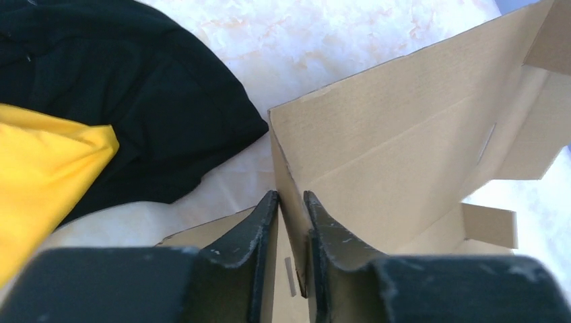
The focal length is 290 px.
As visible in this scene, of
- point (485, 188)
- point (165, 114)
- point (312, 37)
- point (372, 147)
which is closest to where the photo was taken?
point (372, 147)

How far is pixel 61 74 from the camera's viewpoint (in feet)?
0.751

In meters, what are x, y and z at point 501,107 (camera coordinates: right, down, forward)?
(0.196, -0.050, 0.266)

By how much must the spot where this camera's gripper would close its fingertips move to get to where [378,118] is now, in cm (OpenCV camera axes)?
(5.3, -4.5, 2.4)

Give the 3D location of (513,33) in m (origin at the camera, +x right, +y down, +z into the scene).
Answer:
(0.161, -0.092, 0.207)

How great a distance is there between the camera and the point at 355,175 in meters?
0.195

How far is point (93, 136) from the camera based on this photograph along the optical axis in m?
0.212

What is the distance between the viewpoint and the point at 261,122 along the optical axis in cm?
30.4

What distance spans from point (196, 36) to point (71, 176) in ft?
0.593

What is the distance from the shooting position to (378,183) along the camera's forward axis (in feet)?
0.717

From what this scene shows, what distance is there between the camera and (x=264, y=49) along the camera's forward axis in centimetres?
33.0

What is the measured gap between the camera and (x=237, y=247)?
0.079 metres

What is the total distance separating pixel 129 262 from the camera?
0.033 meters

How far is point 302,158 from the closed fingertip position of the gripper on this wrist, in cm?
2.3

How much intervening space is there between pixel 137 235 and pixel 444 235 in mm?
355

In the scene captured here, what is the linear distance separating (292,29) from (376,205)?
23.4 centimetres

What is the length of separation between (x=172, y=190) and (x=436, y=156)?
0.773ft

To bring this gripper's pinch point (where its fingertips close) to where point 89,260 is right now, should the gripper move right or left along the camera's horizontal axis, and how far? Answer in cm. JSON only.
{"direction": "left", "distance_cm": 2.3}

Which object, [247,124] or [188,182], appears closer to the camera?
[188,182]

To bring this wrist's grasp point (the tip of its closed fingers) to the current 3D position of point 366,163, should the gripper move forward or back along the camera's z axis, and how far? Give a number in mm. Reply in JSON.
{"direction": "forward", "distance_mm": 45}

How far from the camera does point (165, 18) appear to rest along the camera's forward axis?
0.910 feet

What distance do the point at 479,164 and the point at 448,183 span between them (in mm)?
51

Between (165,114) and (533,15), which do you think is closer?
(533,15)

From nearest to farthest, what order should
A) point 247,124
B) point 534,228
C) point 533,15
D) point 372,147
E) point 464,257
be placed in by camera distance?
1. point 464,257
2. point 372,147
3. point 533,15
4. point 247,124
5. point 534,228

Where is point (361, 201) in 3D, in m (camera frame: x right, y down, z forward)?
(0.054, 0.030, 0.221)

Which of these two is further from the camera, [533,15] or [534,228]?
[534,228]

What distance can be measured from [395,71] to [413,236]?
9.39 inches
